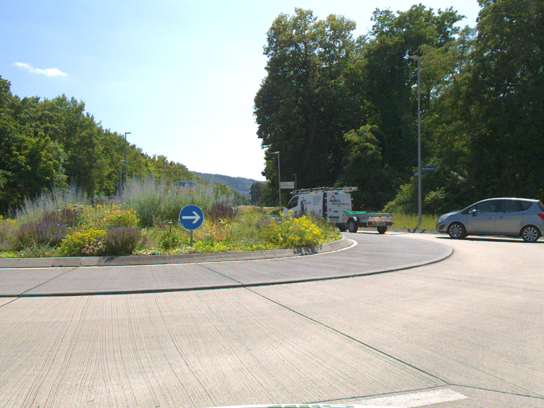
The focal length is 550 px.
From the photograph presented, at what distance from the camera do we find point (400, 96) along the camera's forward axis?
193 feet

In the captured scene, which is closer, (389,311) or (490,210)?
(389,311)

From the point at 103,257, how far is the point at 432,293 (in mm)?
6774

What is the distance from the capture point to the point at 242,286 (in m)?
9.11

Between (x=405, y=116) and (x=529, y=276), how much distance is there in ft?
155

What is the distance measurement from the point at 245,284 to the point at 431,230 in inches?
778

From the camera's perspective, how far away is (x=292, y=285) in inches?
364

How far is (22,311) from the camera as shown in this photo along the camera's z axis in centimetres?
739

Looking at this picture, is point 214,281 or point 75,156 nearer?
point 214,281

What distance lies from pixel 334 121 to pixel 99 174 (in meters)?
32.9

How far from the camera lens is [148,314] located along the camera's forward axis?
7190 mm

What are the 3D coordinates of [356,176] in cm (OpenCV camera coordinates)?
(795, -248, 5178)

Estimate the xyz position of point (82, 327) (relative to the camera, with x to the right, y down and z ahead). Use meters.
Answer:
(-2.22, 1.38, 6.50)

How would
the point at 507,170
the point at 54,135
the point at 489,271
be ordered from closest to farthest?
1. the point at 489,271
2. the point at 507,170
3. the point at 54,135

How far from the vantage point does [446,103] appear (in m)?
46.7

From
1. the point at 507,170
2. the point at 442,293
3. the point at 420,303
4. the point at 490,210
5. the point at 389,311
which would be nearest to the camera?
the point at 389,311

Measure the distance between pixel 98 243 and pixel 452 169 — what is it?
3357 centimetres

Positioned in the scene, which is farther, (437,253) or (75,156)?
(75,156)

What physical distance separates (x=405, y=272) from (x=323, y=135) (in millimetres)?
49826

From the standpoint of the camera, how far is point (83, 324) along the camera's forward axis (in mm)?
6597

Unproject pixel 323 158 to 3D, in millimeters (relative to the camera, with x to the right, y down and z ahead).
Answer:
(5643, -4719, 59462)

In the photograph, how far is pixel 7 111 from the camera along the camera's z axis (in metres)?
63.1

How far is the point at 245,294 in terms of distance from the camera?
27.8 ft
